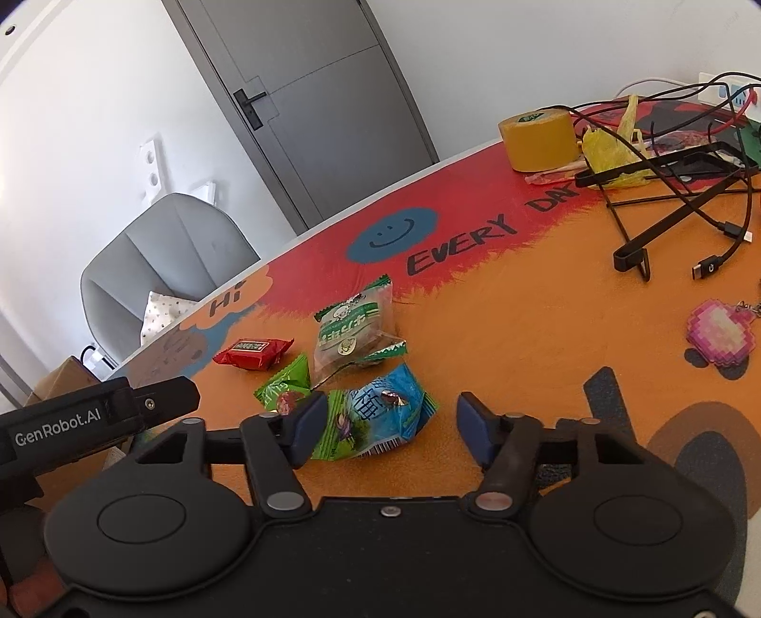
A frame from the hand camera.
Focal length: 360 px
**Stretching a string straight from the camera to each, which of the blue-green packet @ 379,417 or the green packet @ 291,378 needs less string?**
the blue-green packet

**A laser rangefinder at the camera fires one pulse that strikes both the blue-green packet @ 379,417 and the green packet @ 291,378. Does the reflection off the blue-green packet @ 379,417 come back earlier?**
yes

